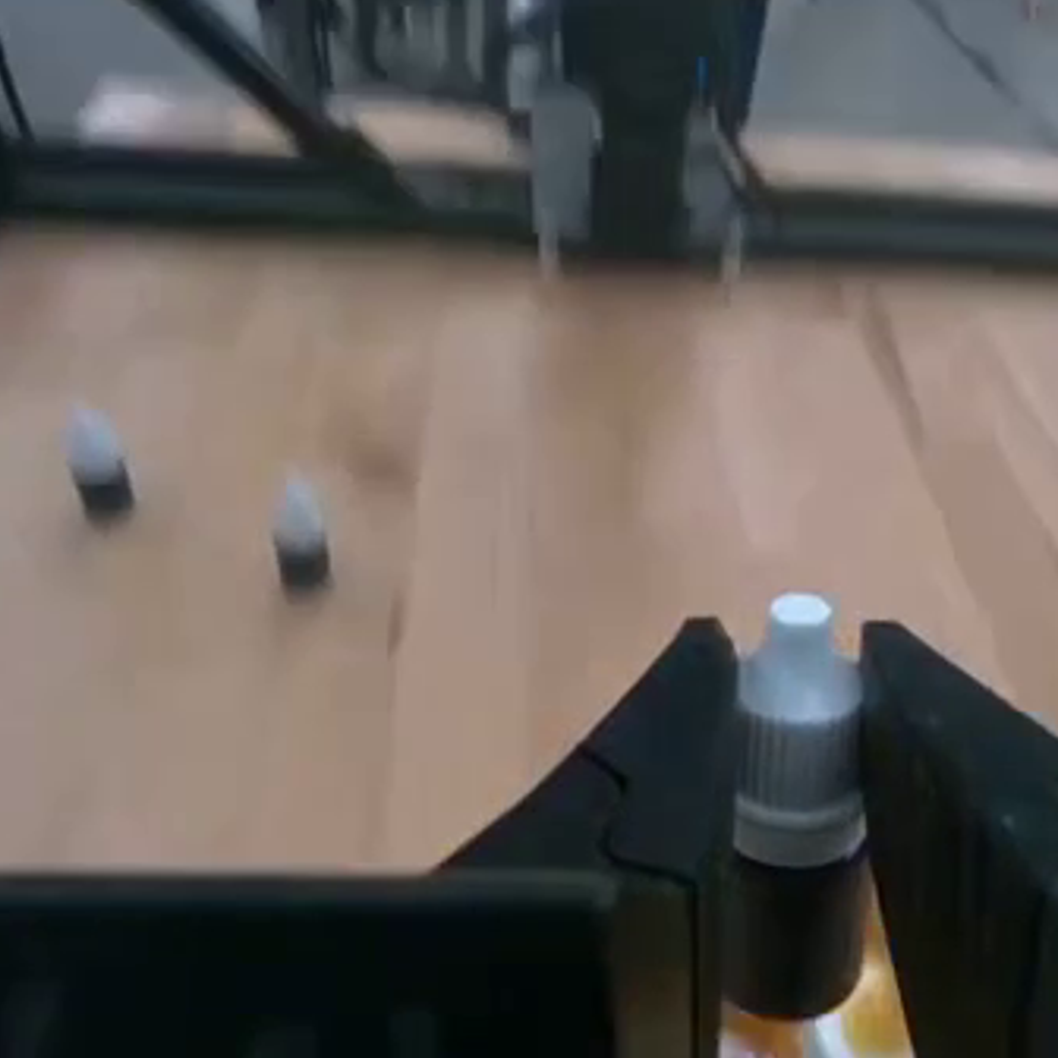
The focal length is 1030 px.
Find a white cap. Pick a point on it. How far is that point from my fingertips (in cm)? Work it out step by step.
Where the fingertips would meet: pixel (786, 694), depth ~ 10.9 cm
White cap: pixel (798, 826), depth ~ 9.6 cm
Ahead = object depth - fingertip depth = 9.6 - 10.9 = -1.3 cm
Right of the fingertips ~ 0.0 cm
Down from the fingertips ~ 1.0 cm
Total distance = sqrt(ahead**2 + right**2 + down**2) = sqrt((-1.3)**2 + 0.0**2 + 1.0**2) = 1.6 cm
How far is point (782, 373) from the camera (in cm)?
54.5
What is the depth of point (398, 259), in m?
0.579
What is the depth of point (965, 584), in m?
0.446
